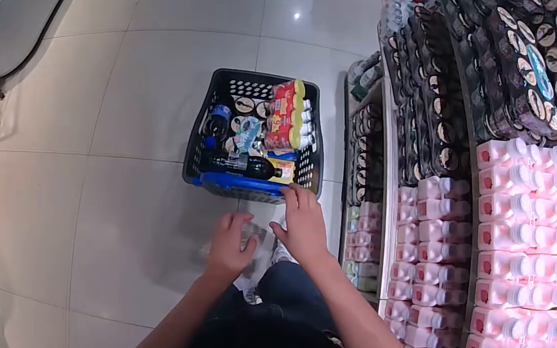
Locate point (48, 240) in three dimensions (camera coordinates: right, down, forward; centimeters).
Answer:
(-115.6, 30.1, 123.4)

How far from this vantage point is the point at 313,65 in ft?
5.35

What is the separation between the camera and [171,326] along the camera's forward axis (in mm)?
389

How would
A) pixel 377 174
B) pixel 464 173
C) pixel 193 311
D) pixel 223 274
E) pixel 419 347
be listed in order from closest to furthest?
pixel 193 311 < pixel 223 274 < pixel 419 347 < pixel 464 173 < pixel 377 174

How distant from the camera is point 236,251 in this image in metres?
0.50

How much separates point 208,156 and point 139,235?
678mm

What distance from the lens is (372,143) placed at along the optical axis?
1325mm

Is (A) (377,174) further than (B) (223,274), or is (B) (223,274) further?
(A) (377,174)

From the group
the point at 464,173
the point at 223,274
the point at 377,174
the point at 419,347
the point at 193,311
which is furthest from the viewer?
the point at 377,174

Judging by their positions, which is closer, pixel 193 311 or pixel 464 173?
pixel 193 311

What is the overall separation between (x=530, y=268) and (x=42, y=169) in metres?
1.96

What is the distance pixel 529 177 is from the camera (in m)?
0.50

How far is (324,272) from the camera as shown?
46.0 cm

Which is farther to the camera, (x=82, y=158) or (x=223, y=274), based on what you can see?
(x=82, y=158)

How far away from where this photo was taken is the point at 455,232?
737mm

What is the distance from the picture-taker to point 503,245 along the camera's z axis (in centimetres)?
51.1

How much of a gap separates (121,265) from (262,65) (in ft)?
4.07

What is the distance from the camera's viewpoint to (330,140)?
1582mm

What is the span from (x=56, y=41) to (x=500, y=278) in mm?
2323

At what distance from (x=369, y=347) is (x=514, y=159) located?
1.625 feet

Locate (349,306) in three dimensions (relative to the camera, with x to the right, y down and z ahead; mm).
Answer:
(105, 186, 410)

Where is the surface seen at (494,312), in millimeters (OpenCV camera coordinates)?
(447, 256, 471)

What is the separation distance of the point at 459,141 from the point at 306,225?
0.60 metres
